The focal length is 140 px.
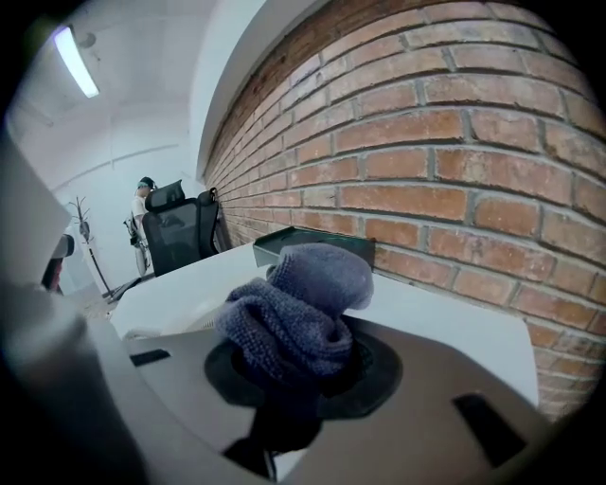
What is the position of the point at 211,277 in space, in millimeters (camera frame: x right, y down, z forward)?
(-265, 95, 353)

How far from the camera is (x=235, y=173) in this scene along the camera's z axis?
76.2 centimetres

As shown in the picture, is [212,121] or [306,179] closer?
[306,179]

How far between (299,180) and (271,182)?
16.5 centimetres

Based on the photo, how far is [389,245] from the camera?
254 millimetres

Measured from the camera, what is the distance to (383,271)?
280 millimetres

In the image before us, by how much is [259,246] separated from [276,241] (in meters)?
0.047

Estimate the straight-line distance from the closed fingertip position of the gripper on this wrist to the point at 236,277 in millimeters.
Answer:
298

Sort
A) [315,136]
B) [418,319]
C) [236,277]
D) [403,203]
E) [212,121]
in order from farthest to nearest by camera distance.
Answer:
[212,121] > [236,277] > [315,136] > [403,203] > [418,319]

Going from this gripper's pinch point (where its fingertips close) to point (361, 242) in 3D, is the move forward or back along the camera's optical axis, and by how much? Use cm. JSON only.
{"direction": "forward", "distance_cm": 17.0}

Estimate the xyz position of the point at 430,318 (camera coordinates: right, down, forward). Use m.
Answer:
(0.192, 0.117, 0.165)

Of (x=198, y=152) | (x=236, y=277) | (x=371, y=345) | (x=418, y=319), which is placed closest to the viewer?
(x=371, y=345)

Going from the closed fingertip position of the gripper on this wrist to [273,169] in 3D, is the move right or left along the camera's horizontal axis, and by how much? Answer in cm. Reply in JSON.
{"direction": "left", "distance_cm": 11.0}

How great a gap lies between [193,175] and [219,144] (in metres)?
1.782

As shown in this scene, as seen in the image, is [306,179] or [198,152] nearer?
[306,179]

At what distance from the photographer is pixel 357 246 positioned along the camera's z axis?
0.874 ft

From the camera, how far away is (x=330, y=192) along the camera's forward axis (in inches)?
12.61

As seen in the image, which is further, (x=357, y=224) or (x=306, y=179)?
(x=306, y=179)

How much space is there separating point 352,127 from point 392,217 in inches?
7.48

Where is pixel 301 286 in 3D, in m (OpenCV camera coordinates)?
(-0.002, 0.022, 0.071)

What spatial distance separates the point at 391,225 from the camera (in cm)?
24.1

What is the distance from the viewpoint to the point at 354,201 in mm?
283

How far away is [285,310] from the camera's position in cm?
6.0

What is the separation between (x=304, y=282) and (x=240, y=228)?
1.022m

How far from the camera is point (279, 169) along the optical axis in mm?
435

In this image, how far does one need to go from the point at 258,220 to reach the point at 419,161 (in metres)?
0.664

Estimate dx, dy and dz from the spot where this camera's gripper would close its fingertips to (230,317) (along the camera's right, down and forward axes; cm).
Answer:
(-2.8, -1.9, -5.0)
